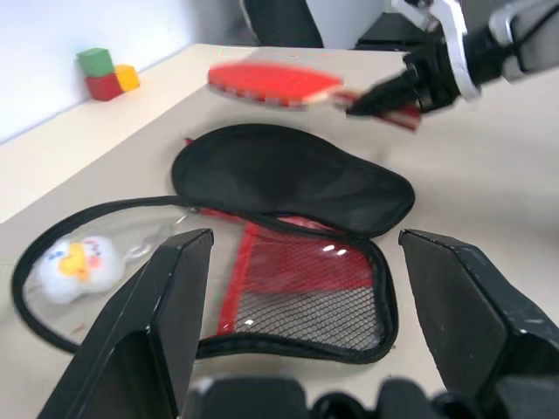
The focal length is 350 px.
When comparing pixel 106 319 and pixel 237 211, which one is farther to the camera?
pixel 237 211

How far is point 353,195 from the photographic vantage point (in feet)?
1.14

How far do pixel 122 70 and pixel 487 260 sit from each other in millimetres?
732

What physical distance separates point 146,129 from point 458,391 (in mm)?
529

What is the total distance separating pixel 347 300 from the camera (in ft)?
0.85

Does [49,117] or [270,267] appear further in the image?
[49,117]

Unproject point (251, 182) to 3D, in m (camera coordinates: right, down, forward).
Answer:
(-0.030, -0.032, 0.378)

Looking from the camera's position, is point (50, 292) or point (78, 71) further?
point (78, 71)

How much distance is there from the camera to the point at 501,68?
26.5cm

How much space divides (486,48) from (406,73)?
63 mm

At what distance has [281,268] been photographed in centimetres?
28.1

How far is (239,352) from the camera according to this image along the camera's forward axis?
0.705ft

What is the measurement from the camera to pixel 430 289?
85 millimetres

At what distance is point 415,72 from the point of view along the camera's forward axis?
0.29 m

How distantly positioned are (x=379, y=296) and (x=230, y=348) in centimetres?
11.7

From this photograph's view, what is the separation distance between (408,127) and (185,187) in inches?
9.54

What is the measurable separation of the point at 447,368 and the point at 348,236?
0.23 metres

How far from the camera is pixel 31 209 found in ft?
1.28

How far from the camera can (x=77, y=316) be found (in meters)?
0.26

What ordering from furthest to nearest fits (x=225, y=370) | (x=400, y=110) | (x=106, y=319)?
(x=400, y=110) → (x=225, y=370) → (x=106, y=319)

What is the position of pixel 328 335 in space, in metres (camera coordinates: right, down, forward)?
(0.034, 0.085, 0.234)

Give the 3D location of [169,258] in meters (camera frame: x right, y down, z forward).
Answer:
(-0.023, 0.010, 0.074)

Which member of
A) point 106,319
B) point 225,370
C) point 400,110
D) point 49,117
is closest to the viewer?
point 106,319
